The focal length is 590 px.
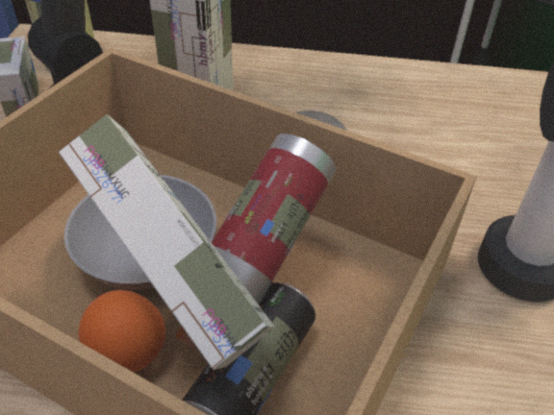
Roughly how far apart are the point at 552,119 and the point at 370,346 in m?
0.24

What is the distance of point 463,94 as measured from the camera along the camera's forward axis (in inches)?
31.70

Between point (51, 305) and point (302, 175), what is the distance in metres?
0.26

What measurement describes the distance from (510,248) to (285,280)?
215 mm

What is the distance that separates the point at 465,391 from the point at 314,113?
358 millimetres

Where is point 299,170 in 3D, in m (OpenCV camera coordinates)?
(0.018, -0.030, 0.481)

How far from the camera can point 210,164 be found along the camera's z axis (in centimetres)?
66.5

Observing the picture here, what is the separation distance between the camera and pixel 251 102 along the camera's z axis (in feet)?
1.88

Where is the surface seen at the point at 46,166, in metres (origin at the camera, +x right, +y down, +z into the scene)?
(-0.235, -0.042, 0.606)

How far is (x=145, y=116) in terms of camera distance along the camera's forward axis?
2.195 ft

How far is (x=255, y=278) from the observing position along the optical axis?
1.517 feet

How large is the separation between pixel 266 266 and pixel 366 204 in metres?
0.16

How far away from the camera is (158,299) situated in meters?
0.55

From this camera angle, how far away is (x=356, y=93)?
2.626 feet

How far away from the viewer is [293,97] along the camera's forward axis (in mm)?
790

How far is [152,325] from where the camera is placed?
0.47 metres

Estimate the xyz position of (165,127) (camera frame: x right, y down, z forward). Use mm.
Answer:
(-124, -90, 663)
